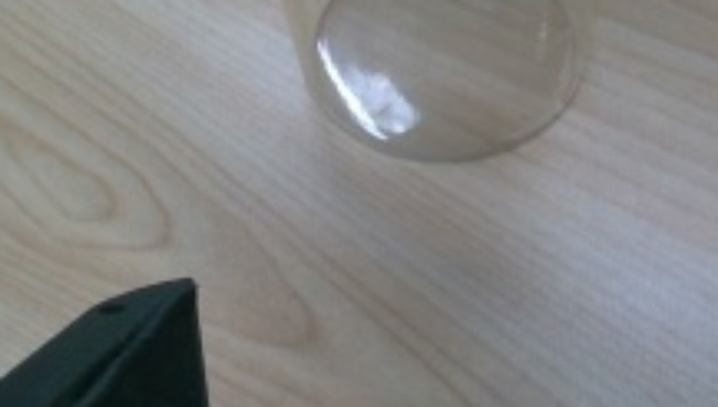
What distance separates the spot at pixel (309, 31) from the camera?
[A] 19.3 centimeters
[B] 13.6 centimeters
[B]
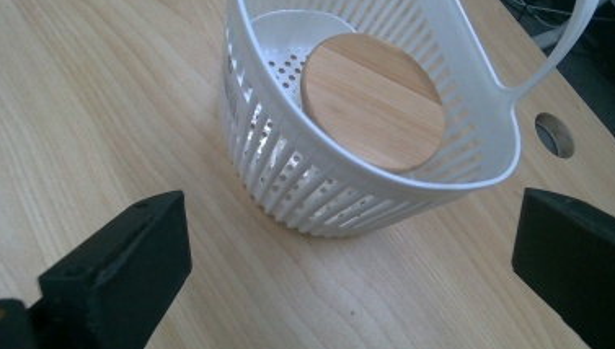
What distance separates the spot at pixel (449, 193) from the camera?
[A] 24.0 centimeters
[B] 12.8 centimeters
[B]
